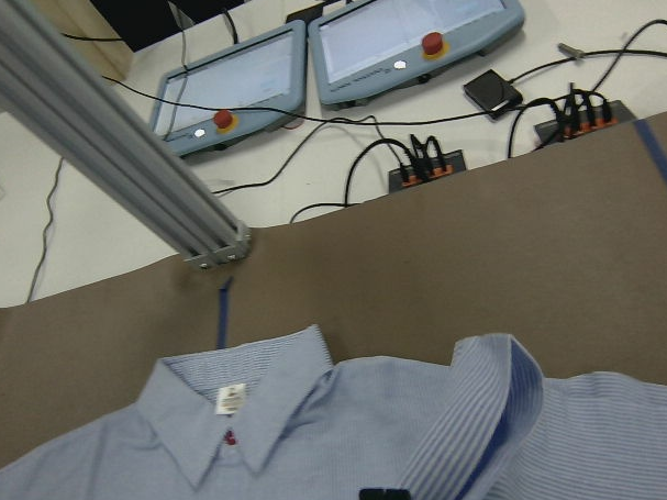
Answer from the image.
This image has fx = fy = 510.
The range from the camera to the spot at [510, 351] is 218 millimetres.
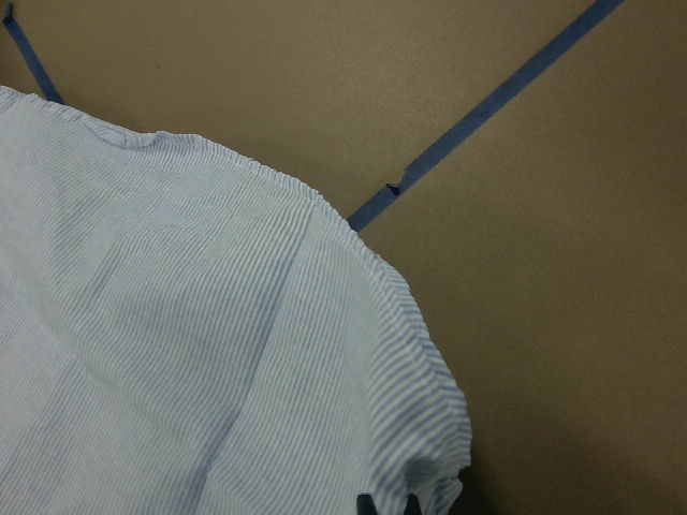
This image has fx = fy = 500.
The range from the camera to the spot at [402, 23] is 281 millimetres.
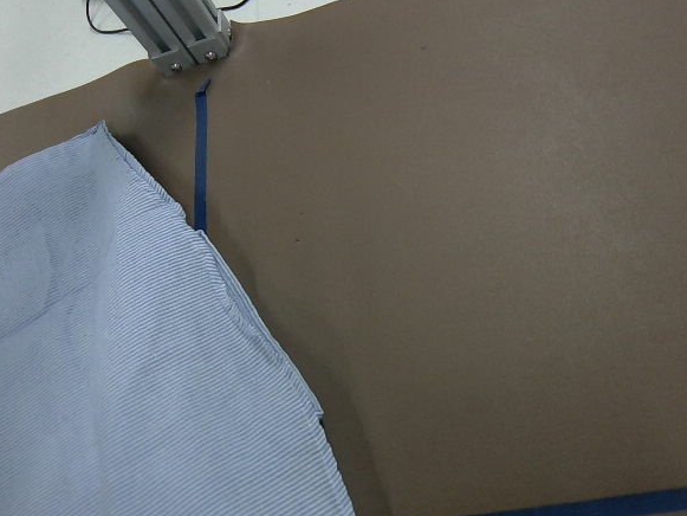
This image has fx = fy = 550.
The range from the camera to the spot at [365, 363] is 324 millimetres.
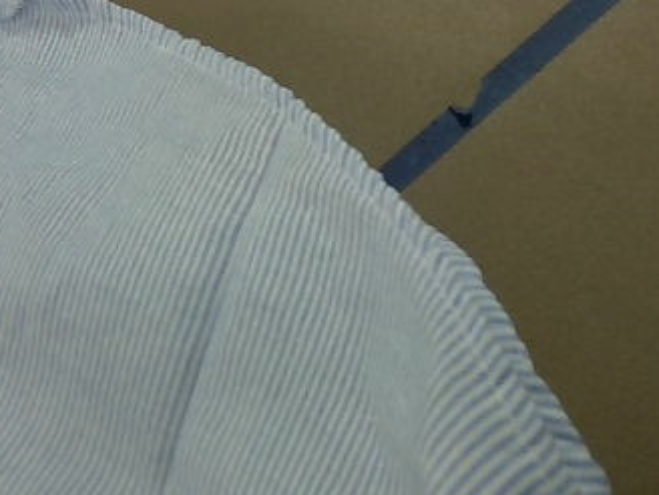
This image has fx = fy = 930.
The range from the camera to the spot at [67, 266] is 257 millimetres.
